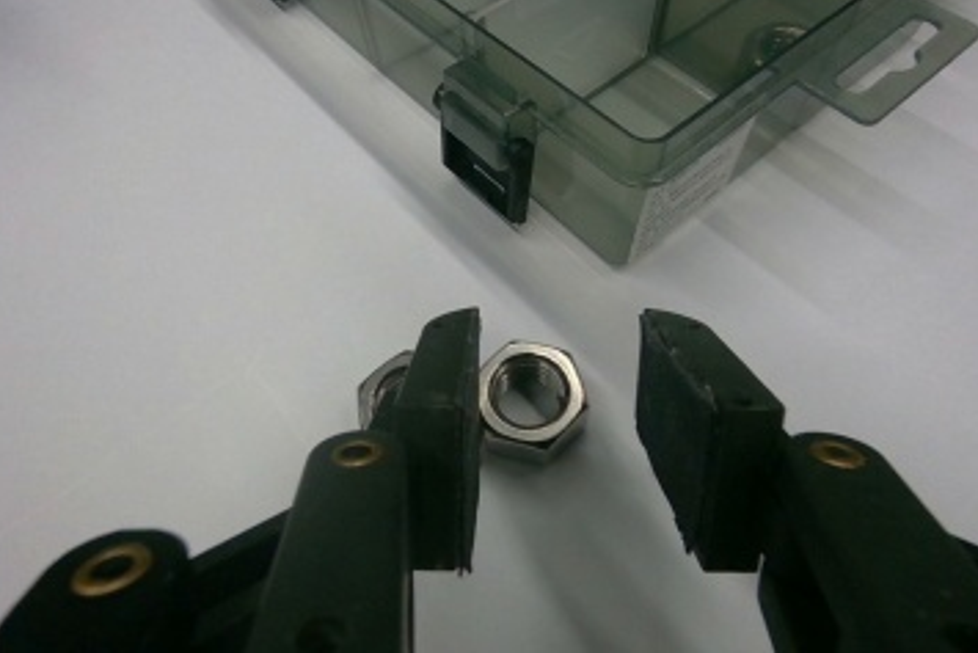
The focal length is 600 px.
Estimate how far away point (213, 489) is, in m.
0.119
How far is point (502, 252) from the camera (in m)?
0.144
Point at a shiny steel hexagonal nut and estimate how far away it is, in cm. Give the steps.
Pixel: (533, 392)
Endpoints: (533, 343), (533, 461)
Size in pixels = 461 − 343 = 118 px
Physical size ≈ 2.3 cm
Depth = focal length × physical size ÷ size in pixels = 600 × 2.3 ÷ 118 = 11.7 cm
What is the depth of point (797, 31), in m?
0.165
